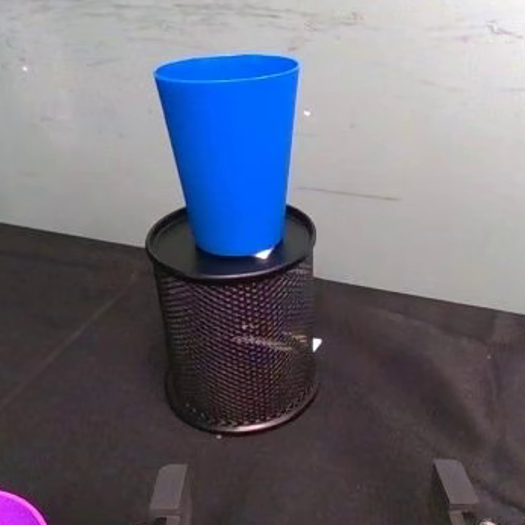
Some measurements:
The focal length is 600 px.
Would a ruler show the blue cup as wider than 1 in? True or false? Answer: true
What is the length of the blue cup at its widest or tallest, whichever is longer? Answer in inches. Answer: 3.8 in
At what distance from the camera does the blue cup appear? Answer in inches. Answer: 9.7 in
